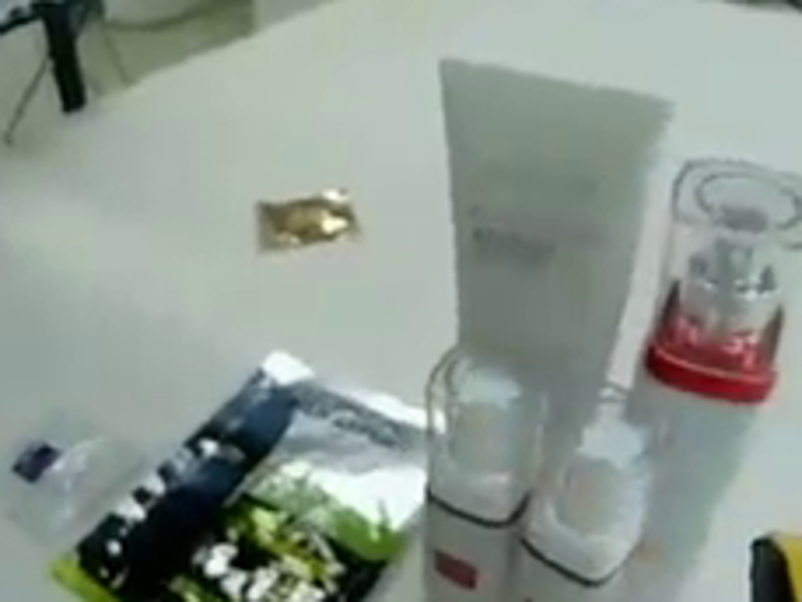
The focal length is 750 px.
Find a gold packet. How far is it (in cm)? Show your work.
Pixel: (309, 222)
Endpoints: (261, 228), (354, 212)
Span in pixels = sqrt((354 - 261)^2 + (228 - 212)^2) = 94 px
Actual span ≈ 6.4 cm
Distance = focal length * actual span / span in pixels = 750 * 6.4 / 94 = 51.1 cm
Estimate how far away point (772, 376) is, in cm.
16.4
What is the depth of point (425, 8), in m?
0.973
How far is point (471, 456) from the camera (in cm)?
18.3
